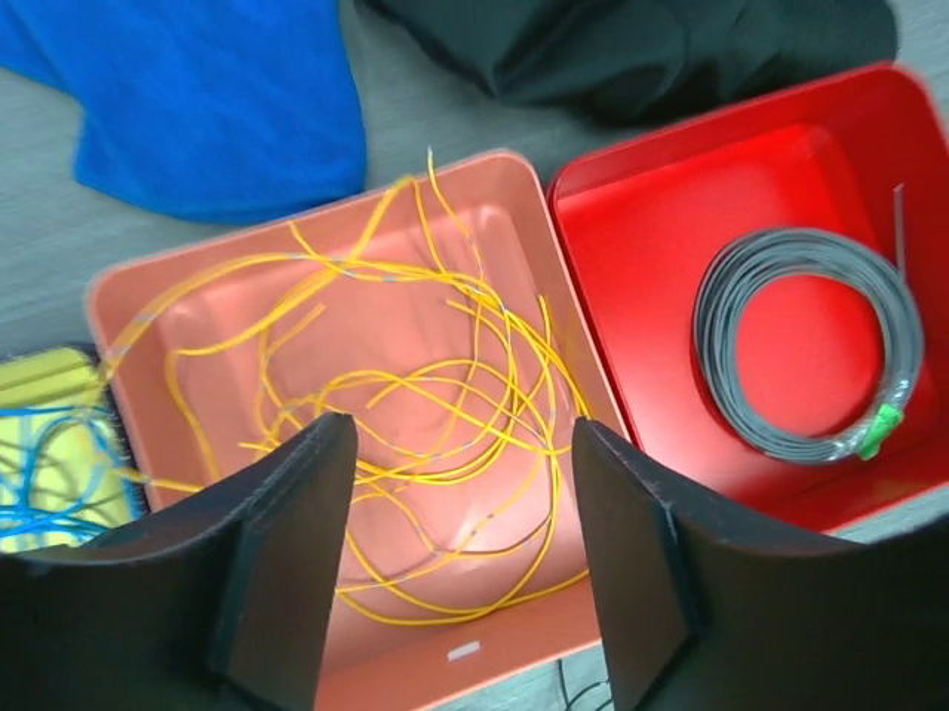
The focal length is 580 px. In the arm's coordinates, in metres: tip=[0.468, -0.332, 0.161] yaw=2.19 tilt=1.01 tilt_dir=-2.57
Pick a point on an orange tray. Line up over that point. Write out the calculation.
Orange tray: pixel (393, 326)
Where the gripper would land: (443, 432)
Error right in the image ≈ -0.025 m
Error up in the image ≈ 0.052 m
Image right, in the arm's axes = (cos(yaw), sin(yaw)) = (cos(2.19), sin(2.19)) = (-0.580, 0.814)
Image up, in the arm's axes = (-sin(yaw), cos(yaw)) = (-0.814, -0.580)
Move = error right * image right + error up * image up = -0.025 * (-0.580, 0.814) + 0.052 * (-0.814, -0.580) = (-0.028, -0.051) m
Target = tip + move = (0.468, -0.332) + (-0.028, -0.051) = (0.440, -0.383) m
Length of the move = sqrt((-0.028)^2 + (-0.051)^2) = 0.058 m
Lined up already (within 0.02 m)? 0.058 >= 0.02, so no
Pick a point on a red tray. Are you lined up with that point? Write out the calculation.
Red tray: pixel (816, 154)
Where the gripper would land: (443, 432)
Error right in the image ≈ 0.198 m
Error up in the image ≈ 0.147 m
Image right, in the arm's axes = (cos(yaw), sin(yaw)) = (cos(2.19), sin(2.19)) = (-0.580, 0.814)
Image up, in the arm's axes = (-sin(yaw), cos(yaw)) = (-0.814, -0.580)
Move = error right * image right + error up * image up = 0.198 * (-0.580, 0.814) + 0.147 * (-0.814, -0.580) = (-0.234, 0.076) m
Target = tip + move = (0.468, -0.332) + (-0.234, 0.076) = (0.234, -0.256) m
Length of the move = sqrt((-0.234)^2 + 0.076^2) = 0.246 m
Lined up (within 0.02 m)? 0.246 >= 0.02, so no
